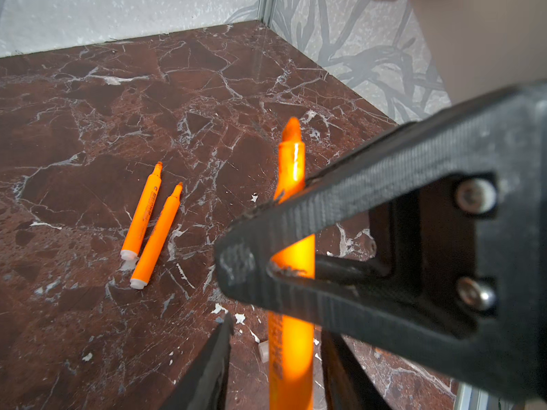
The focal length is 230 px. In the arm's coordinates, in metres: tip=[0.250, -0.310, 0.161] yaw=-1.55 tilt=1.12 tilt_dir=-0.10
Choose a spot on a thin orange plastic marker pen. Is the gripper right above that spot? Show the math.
Thin orange plastic marker pen: pixel (298, 353)
Spot straight below the gripper: (274, 337)
Error right in the image: about 0.003 m
Error up in the image: about -0.008 m
Image right, in the arm's axes = (cos(yaw), sin(yaw)) = (cos(-1.55), sin(-1.55)) = (0.021, -1.000)
Image up, in the arm's axes = (-sin(yaw), cos(yaw)) = (1.000, 0.021)
Move = error right * image right + error up * image up = 0.003 * (0.021, -1.000) + (-0.008) * (1.000, 0.021) = (-0.008, -0.003) m
Goal = tip + move = (0.250, -0.310) + (-0.008, -0.003) = (0.242, -0.313) m
Distance to move = sqrt((-0.008)^2 + (-0.003)^2) = 0.009 m
Lined up (within 0.02 m)? 0.009 < 0.02, so yes
